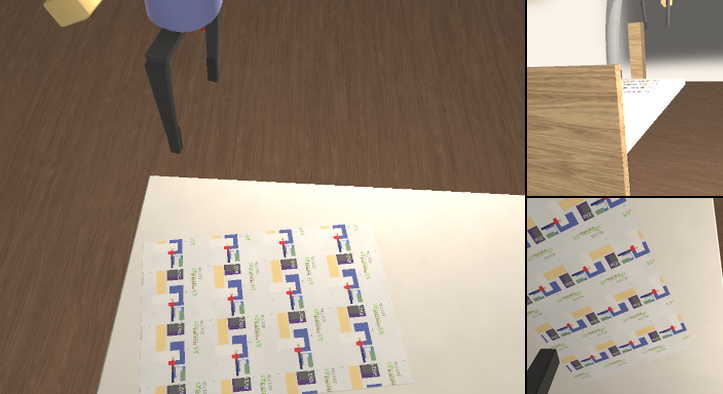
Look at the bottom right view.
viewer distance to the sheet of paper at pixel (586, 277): 35 cm
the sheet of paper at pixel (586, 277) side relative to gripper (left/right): left
